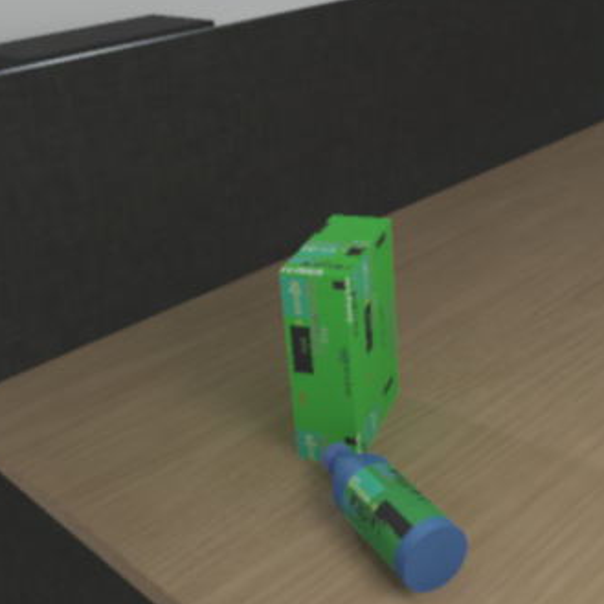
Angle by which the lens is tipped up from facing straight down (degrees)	64
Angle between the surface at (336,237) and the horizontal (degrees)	0
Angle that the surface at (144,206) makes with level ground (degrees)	90
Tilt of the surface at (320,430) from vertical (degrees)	0
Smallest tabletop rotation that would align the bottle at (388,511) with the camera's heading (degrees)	24
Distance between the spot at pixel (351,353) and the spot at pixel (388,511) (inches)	7
